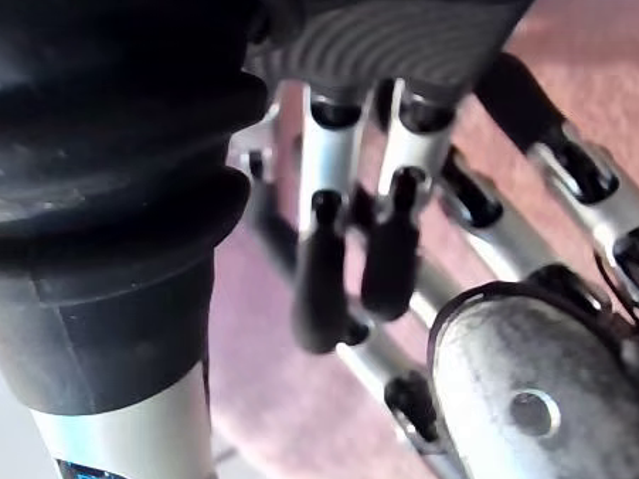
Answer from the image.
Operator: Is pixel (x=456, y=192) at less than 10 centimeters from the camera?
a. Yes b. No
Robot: b
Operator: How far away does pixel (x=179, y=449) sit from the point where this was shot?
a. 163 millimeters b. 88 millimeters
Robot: b
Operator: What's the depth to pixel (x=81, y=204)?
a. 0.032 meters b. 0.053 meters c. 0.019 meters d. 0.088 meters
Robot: b
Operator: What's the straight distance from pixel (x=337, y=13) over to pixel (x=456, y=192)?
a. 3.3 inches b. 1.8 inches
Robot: a
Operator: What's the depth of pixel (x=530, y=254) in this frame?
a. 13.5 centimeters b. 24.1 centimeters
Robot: a
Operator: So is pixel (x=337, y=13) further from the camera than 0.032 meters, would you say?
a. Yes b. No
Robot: a
